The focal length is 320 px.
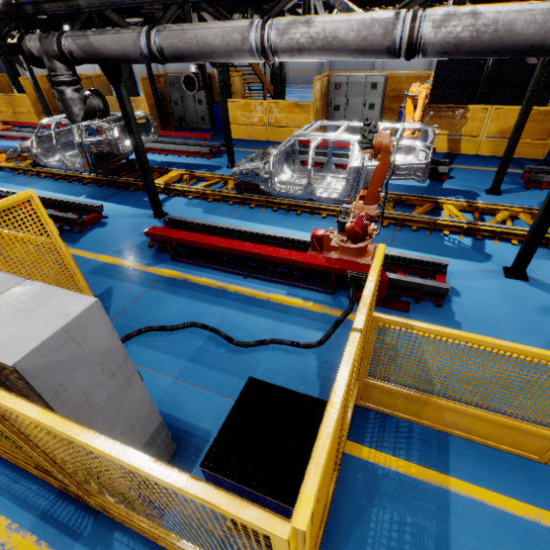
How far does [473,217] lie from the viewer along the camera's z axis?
747cm

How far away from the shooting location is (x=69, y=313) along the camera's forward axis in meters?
2.08

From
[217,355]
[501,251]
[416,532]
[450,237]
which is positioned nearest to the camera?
[416,532]

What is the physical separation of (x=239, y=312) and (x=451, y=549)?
3.82 metres

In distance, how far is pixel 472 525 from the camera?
2.73 metres

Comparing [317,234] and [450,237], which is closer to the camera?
[317,234]

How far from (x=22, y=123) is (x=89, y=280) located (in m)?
15.2

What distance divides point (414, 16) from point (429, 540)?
5621 mm

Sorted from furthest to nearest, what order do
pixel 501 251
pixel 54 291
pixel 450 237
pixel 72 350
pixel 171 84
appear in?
pixel 171 84
pixel 450 237
pixel 501 251
pixel 54 291
pixel 72 350

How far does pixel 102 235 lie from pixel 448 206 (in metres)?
8.29

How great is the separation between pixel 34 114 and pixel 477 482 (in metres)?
24.4

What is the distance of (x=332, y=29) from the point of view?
4295 mm

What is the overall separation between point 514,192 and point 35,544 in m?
11.4

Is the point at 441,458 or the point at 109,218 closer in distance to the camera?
the point at 441,458

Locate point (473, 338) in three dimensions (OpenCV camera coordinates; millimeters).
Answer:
(1683, 546, 2608)

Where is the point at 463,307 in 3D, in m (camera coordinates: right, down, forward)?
(3.07, 0.53, 5.04)

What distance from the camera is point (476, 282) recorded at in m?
5.52

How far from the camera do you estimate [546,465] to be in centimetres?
309

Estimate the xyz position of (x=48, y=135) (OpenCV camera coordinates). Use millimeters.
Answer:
(-7404, -4557, 10877)

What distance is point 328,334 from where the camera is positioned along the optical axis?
4.55 metres

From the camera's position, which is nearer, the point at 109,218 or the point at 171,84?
the point at 109,218

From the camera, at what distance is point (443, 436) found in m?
3.39

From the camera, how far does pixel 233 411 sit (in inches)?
98.0
